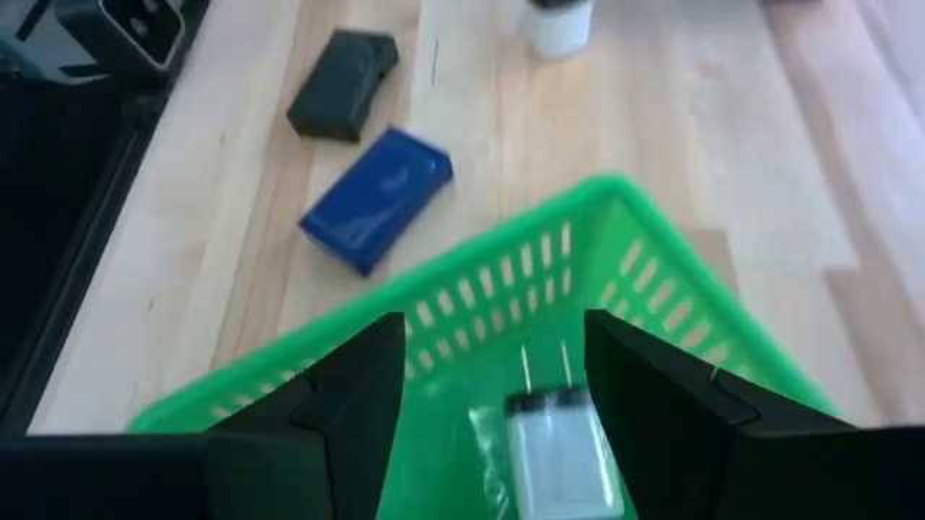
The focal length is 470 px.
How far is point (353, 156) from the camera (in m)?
0.24
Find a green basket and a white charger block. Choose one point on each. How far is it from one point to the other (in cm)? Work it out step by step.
Green basket: pixel (586, 253), depth ≈ 15.8 cm
White charger block: pixel (570, 28), depth ≈ 22.5 cm
Difference in the image plane ≈ 10.9 cm
Depth difference = 22.5 - 15.8 = 6.7 cm
Total distance = √(difference in the image plane² + depth difference²) = √(10.9² + 6.7²) = 12.8 cm
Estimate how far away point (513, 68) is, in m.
0.25
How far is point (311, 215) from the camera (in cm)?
20.1
